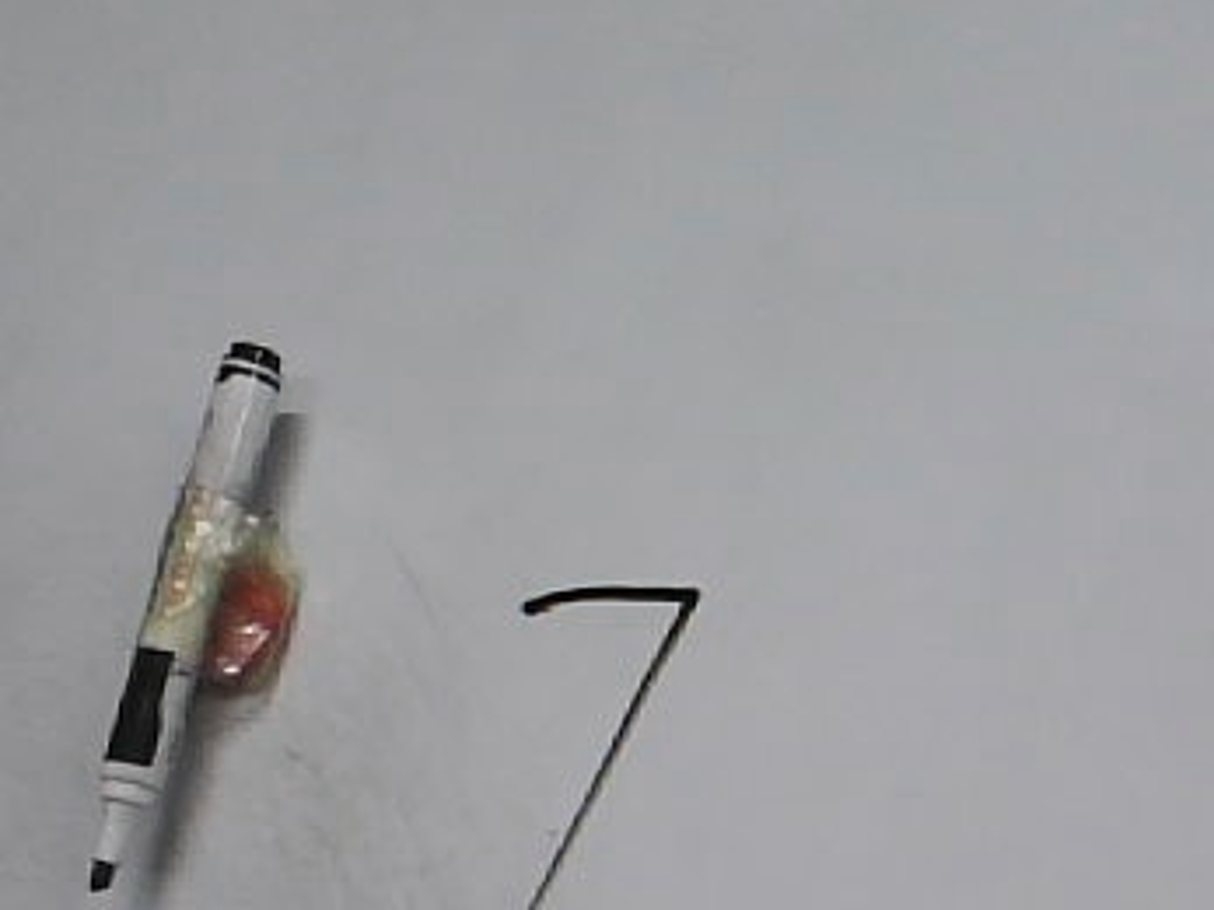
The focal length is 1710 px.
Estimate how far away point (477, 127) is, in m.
0.446
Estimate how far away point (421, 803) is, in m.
0.396
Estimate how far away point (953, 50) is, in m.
0.394
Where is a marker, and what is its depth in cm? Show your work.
Location: (243, 400)
Endpoints: (96, 891), (260, 349)
Size in pixels = sqrt((260 - 96)**2 + (891 - 349)**2) = 566 px
Physical size ~ 13.6 cm
Depth = focal length * physical size / size in pixels = 1710 * 13.6 / 566 = 41.1 cm
